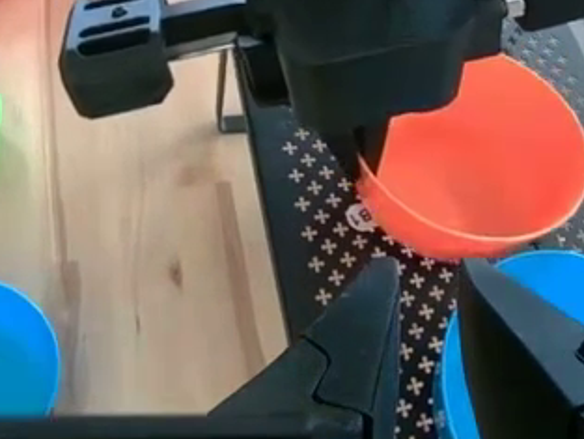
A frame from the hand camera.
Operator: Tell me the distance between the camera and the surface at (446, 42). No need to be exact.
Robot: 145 mm.
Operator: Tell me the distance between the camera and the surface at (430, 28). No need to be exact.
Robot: 145 mm.
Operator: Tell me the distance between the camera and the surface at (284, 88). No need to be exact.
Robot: 211 mm.
